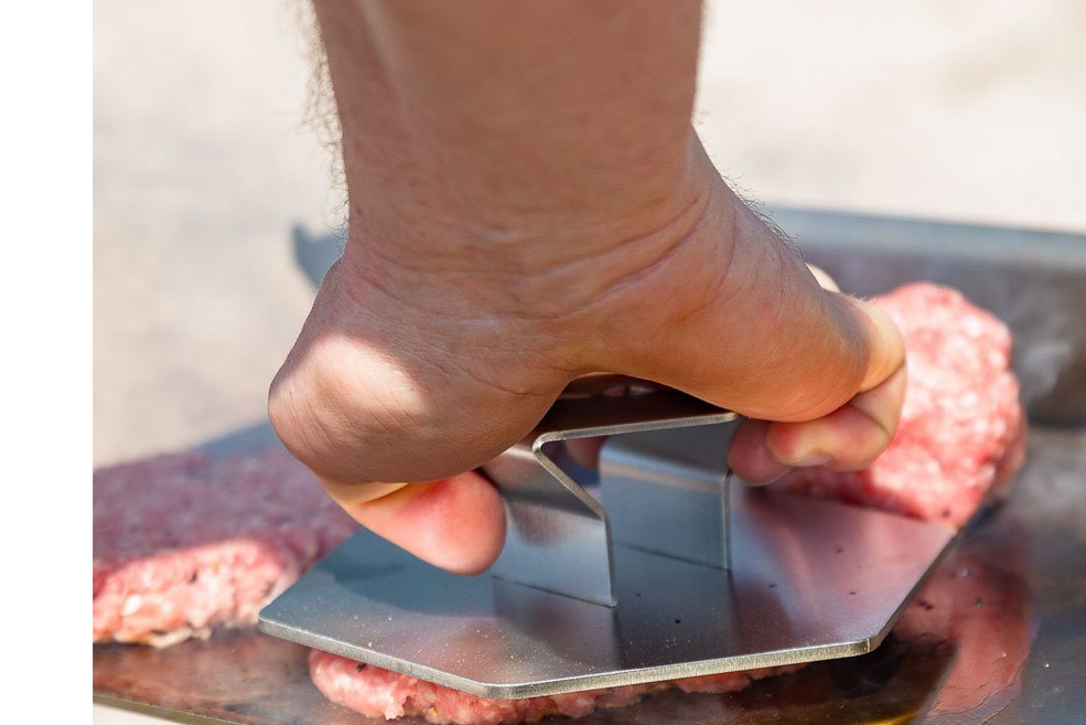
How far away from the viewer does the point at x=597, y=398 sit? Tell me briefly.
Its depth is about 481 millimetres.

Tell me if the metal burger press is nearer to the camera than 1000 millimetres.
yes

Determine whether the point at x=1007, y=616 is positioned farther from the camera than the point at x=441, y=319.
yes

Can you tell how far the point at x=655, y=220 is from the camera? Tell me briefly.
Estimated at 382 millimetres.

